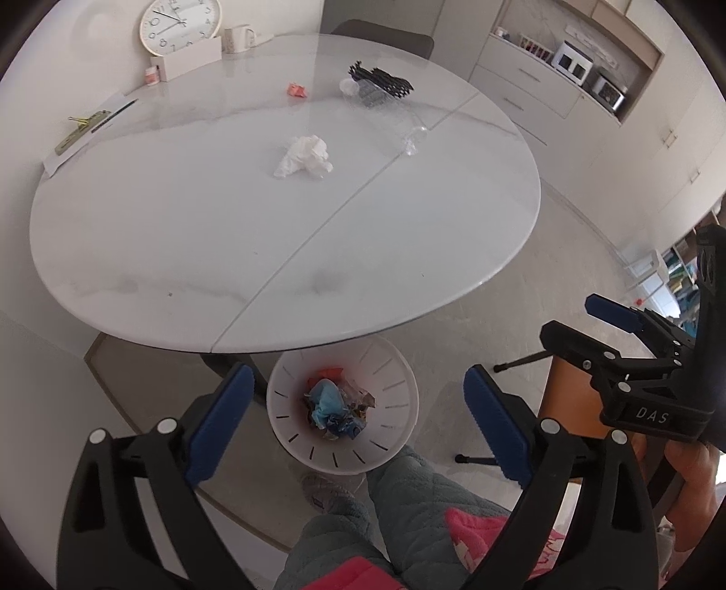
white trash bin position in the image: (390,435)
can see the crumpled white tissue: Yes.
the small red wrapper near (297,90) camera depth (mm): 410
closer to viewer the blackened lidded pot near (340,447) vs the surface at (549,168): Not in the image.
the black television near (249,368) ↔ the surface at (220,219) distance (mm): Can't see any black television.
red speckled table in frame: No.
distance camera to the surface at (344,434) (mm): 589
